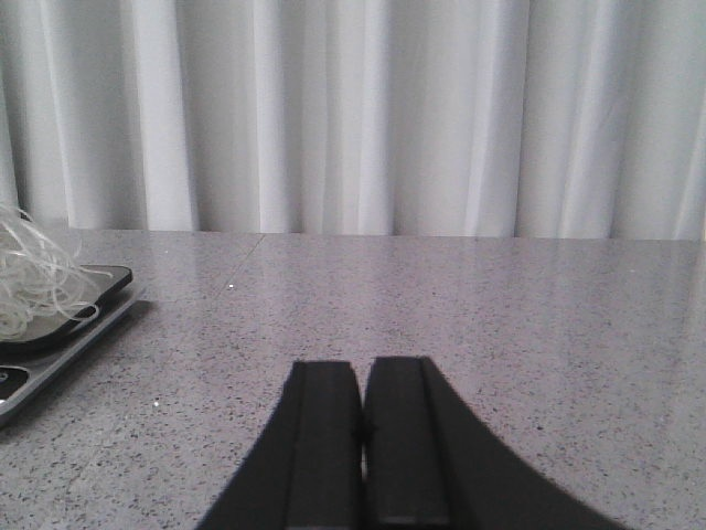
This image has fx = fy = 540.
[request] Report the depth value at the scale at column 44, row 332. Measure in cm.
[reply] 34.3 centimetres
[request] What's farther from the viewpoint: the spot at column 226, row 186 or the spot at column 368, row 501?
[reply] the spot at column 226, row 186
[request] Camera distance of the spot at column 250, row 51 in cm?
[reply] 67.7 centimetres
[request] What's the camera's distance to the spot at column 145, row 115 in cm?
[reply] 70.3 centimetres
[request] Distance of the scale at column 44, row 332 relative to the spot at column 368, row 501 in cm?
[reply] 33.3 centimetres
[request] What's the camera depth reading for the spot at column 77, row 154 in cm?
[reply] 70.6 centimetres
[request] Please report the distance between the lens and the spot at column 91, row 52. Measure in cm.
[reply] 68.7 centimetres
